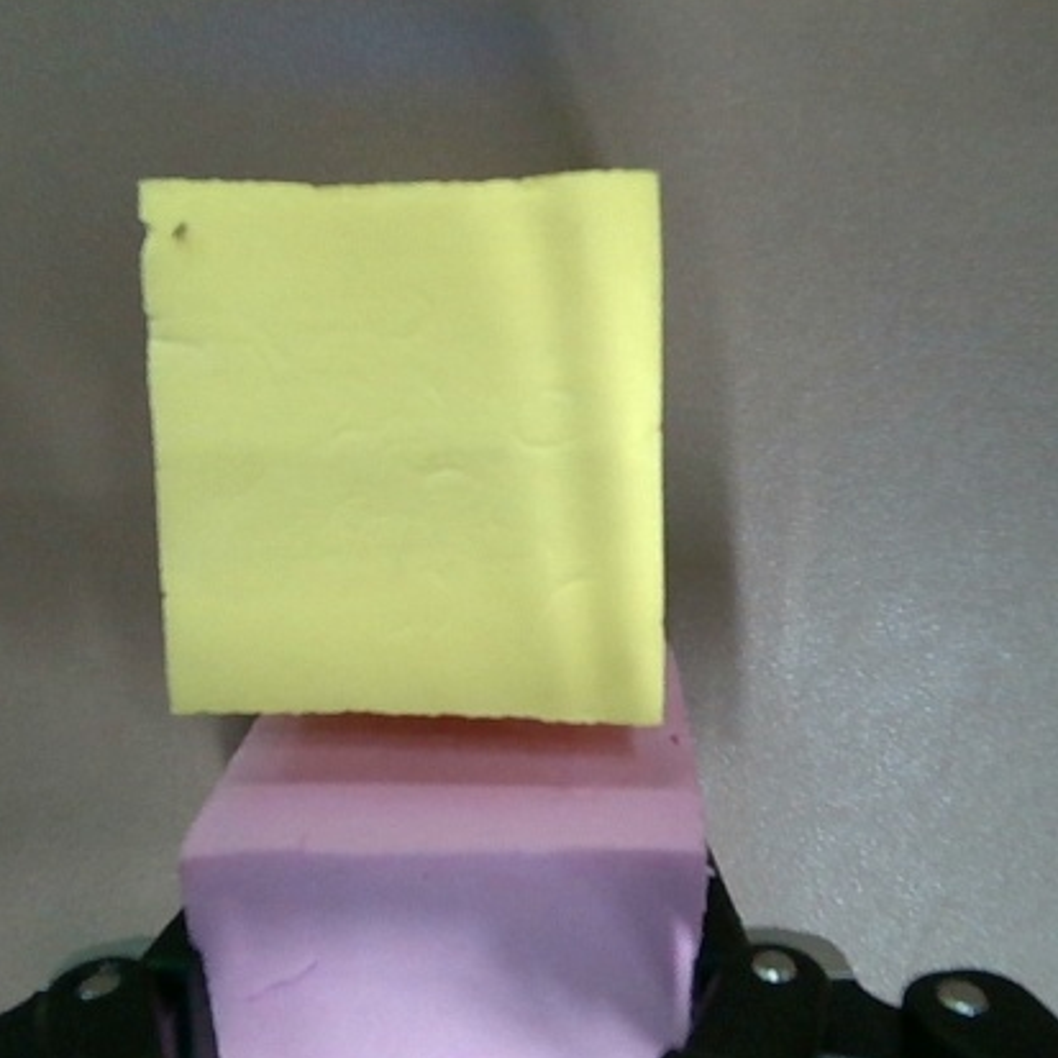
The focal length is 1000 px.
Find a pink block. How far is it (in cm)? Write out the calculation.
Position in the image: (447, 910)
Opposite edges: (201, 948), (701, 881)
Span in pixels = sqrt((701 - 201)^2 + (948 - 881)^2) = 504 px
True span ≈ 6.0 cm
Depth = focal length * true span / span in pixels = 1000 * 6.0 / 504 = 11.9 cm
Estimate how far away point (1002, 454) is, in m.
0.167
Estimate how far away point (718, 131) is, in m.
0.163
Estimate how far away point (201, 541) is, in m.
0.115
